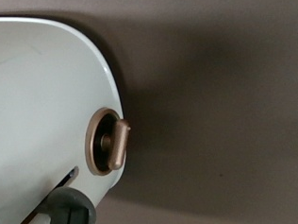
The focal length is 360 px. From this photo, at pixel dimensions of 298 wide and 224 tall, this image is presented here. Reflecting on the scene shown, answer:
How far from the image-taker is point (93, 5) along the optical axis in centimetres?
22.3

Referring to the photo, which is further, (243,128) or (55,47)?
(243,128)

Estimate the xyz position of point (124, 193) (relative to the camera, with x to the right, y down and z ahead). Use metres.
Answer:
(-0.019, 0.063, 0.286)

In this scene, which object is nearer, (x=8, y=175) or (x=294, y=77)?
(x=8, y=175)

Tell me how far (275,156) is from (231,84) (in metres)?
0.051

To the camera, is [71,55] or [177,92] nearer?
[71,55]

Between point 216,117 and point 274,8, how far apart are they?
71mm

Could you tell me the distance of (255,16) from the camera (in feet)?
0.635

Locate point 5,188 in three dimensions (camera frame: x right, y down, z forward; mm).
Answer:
(-58, 31, 143)

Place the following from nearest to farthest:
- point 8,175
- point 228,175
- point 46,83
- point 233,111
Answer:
1. point 8,175
2. point 46,83
3. point 233,111
4. point 228,175

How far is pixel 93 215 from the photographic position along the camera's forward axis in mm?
161

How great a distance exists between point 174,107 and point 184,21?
55mm

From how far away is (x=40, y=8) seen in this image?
0.780 ft

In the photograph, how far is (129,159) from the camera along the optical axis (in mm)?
268

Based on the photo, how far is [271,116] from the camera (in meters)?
0.215

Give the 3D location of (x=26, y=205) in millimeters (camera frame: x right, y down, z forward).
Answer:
(-53, 41, 154)

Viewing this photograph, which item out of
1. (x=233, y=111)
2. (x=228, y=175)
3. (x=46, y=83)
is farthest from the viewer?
(x=228, y=175)

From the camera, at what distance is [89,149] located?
0.639 ft

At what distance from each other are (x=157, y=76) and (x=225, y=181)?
3.24 inches

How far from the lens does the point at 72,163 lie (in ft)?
0.610

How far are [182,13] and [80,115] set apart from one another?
81 mm

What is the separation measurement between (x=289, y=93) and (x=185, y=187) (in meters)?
0.097

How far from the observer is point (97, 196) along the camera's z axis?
0.712 feet
